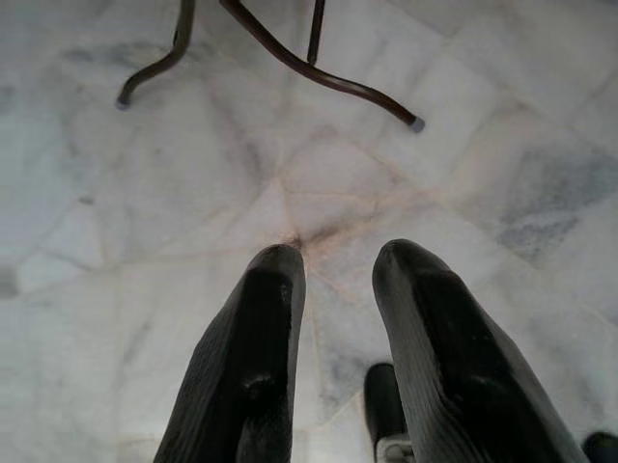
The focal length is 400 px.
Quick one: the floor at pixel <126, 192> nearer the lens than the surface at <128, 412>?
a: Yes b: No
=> b
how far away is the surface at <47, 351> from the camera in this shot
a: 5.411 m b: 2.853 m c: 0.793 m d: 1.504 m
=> c
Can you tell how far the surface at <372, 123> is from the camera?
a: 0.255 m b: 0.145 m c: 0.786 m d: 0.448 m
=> c
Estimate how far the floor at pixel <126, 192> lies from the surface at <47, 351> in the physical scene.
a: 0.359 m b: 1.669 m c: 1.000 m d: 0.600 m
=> a
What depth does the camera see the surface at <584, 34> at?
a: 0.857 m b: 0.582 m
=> a
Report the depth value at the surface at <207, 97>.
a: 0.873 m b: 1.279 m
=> a
